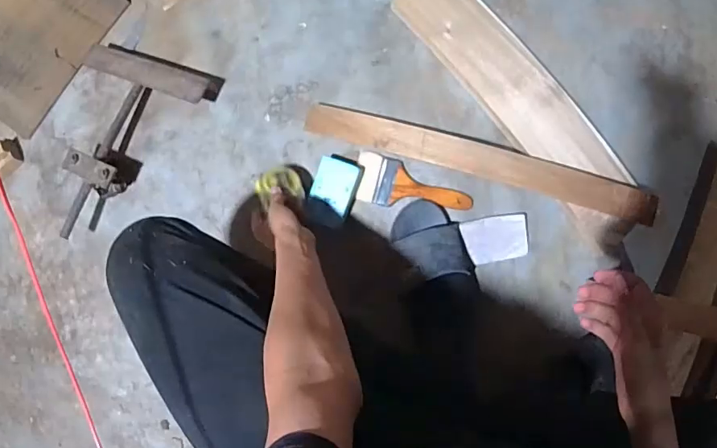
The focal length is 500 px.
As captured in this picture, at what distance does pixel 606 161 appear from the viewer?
2.328ft

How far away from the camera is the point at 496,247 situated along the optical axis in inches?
29.48

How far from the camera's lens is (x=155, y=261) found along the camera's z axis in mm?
466

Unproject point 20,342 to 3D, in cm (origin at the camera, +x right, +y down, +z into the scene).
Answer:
(-67.7, 25.1, 81.5)

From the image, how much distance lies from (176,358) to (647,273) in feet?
2.36

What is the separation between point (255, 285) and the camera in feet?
1.69

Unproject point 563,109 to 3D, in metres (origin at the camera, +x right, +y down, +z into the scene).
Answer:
(0.328, -0.177, 0.725)

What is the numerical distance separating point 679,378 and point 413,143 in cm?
60.3

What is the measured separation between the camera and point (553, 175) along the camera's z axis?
0.72 meters

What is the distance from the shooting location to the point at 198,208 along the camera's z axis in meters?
0.79

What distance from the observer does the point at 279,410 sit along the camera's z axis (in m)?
0.36

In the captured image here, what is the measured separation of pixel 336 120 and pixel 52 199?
557 millimetres

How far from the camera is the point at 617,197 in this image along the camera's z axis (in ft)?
2.20

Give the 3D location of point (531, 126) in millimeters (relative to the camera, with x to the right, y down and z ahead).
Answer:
(270, -149, 731)

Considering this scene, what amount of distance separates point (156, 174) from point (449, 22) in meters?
0.55

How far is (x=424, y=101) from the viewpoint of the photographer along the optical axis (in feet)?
2.53
